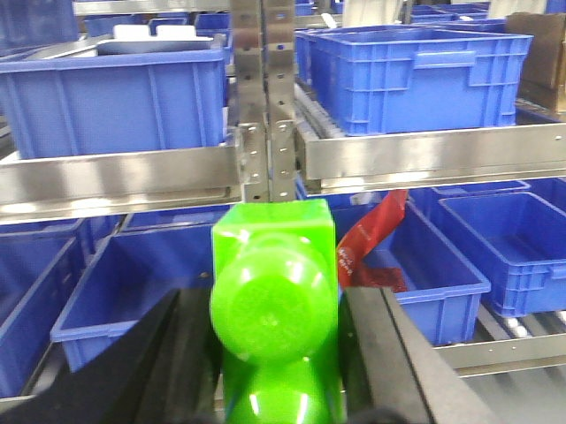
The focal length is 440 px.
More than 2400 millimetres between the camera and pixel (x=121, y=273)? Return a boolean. False
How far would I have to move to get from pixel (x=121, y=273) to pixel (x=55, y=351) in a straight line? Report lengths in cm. Roughly 29.7 centimetres
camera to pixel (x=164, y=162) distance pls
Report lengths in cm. Roughly 70.2 centimetres
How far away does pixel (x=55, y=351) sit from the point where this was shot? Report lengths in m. Roughly 1.070 metres
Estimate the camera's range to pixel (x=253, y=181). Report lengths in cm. Roughly 74.5 centimetres
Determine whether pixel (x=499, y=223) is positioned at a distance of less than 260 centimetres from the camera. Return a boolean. True
